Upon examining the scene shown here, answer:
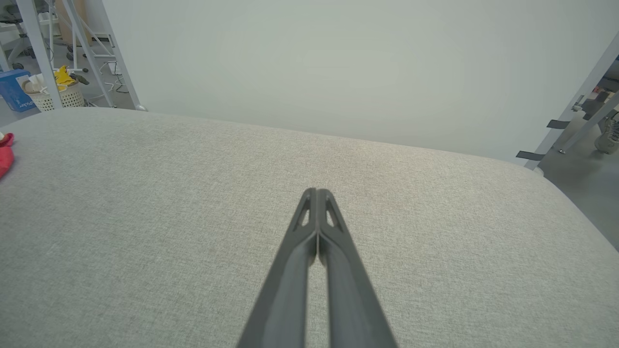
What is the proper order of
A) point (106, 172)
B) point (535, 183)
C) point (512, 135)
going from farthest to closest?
point (512, 135)
point (535, 183)
point (106, 172)

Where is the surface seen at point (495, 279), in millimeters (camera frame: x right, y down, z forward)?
(189, 107, 230)

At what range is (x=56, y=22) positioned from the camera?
1.94 m

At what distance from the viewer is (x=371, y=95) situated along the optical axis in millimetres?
592

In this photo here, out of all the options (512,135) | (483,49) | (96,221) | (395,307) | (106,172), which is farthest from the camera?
(512,135)

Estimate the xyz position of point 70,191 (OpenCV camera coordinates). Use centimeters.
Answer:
(-29.7, 2.2, 28.5)

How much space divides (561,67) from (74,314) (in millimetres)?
847

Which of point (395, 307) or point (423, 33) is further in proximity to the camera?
point (423, 33)

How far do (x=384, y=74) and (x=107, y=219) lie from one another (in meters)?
0.58

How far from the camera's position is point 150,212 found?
0.870ft

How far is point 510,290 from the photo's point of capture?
0.730 ft

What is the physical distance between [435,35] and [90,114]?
0.73 m

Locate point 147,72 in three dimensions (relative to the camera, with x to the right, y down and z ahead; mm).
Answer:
(-484, -304, 699)

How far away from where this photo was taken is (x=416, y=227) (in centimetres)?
27.4

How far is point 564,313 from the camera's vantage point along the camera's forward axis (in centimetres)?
21.0

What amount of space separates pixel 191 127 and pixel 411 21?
1.600 feet

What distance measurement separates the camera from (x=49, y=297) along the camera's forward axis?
195mm

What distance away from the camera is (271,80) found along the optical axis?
62.6cm

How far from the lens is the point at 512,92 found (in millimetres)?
516

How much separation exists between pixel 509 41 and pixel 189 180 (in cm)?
64.8

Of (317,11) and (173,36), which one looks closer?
(317,11)

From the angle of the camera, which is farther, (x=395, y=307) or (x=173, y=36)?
(x=173, y=36)

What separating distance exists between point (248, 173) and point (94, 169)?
21.5 centimetres
